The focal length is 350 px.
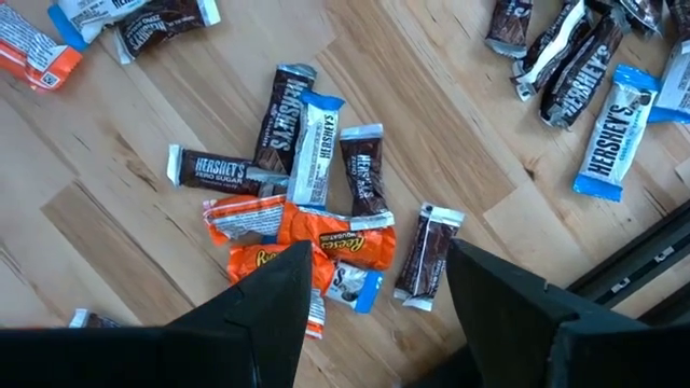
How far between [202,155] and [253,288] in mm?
209

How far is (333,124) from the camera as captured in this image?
0.249m

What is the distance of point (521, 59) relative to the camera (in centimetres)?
24.8

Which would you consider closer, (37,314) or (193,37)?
(193,37)

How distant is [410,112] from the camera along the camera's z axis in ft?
0.851

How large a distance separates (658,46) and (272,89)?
28.0cm

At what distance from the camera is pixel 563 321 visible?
0.194ft

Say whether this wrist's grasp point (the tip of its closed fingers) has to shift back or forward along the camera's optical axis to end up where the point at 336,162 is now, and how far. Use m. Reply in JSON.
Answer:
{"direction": "forward", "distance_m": 0.152}

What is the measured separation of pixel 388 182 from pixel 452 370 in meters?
0.151

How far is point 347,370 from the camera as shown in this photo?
0.925 ft

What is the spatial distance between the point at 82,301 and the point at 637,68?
0.460 metres

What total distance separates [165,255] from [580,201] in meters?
0.324

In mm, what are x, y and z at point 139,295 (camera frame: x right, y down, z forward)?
(-169, 80, 276)

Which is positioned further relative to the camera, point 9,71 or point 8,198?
point 8,198

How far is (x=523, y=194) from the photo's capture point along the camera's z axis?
26.5 cm

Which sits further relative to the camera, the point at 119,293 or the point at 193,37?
the point at 119,293

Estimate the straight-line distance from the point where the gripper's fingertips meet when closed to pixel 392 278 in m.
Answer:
0.171

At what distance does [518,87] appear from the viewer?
252 mm

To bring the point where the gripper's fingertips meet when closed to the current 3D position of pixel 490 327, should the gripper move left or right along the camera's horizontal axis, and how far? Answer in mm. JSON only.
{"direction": "right", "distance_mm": 21}

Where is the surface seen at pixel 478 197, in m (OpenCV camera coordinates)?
(0.096, 0.002, 0.266)

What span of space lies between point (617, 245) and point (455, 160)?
0.144 metres

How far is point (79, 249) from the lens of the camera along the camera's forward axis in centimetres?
27.2

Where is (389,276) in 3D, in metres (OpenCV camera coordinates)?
(0.030, 0.063, 0.273)

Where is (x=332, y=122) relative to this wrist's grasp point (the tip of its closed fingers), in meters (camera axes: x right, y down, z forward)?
(-0.024, -0.070, 0.139)

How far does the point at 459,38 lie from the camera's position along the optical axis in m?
0.253
